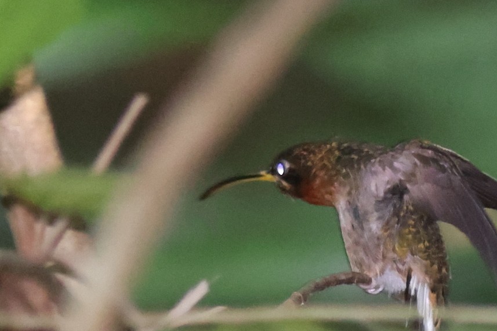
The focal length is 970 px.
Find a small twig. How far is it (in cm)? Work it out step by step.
Position in the image: (96, 170)
Edge pixels: (40, 260), (145, 94)
Size in pixels = √((145 − 40)² + (260 − 94)²) = 196 px
Physical size ≈ 5.4 cm
Distance = focal length × physical size / size in pixels = 970 × 5.4 / 196 = 26.7 cm
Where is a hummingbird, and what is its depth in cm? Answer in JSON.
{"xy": [401, 211], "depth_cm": 28.0}
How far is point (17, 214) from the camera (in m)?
0.248
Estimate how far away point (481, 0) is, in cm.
35.9
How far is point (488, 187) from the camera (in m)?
0.284
